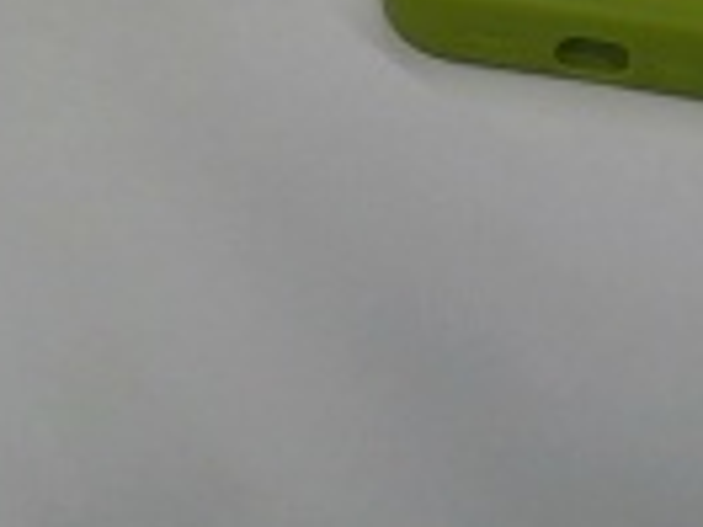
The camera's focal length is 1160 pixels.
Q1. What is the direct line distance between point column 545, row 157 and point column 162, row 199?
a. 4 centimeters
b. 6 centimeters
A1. b.

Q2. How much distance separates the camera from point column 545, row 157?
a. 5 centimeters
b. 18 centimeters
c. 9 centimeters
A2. b.

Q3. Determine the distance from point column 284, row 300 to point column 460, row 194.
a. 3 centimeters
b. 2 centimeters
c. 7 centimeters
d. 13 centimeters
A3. a.

